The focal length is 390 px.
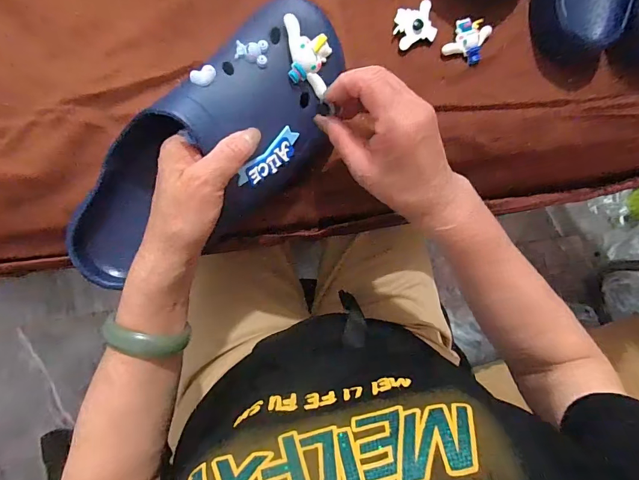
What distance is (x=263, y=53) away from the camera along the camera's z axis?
0.302 m

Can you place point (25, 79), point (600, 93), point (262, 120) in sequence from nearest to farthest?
point (262, 120) → point (25, 79) → point (600, 93)

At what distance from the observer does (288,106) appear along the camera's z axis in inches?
12.30

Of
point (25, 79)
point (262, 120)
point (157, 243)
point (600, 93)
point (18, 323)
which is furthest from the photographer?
point (18, 323)

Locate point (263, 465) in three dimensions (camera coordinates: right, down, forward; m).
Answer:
(-0.034, 0.135, 0.234)

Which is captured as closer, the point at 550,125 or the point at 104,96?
the point at 104,96

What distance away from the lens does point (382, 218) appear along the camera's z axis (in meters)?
0.367

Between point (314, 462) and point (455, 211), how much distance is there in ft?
0.653

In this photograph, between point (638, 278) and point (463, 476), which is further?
point (638, 278)

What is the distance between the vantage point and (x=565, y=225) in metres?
1.103

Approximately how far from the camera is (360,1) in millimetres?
384

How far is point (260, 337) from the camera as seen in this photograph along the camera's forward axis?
43.3cm

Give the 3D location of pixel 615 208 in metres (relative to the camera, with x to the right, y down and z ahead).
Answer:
(0.821, -0.089, 1.102)

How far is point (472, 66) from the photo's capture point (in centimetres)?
40.9

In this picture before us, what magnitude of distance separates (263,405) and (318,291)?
0.864ft

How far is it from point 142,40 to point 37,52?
9.0 centimetres

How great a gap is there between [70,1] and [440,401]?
45.6 cm

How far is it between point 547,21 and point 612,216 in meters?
0.932

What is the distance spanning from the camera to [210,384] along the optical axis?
41.6cm

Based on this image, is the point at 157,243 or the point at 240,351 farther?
the point at 240,351

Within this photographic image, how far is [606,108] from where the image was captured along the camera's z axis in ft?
1.490

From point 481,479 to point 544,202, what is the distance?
338 millimetres

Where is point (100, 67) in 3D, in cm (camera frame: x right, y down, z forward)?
(-20.1, -15.8, 35.3)
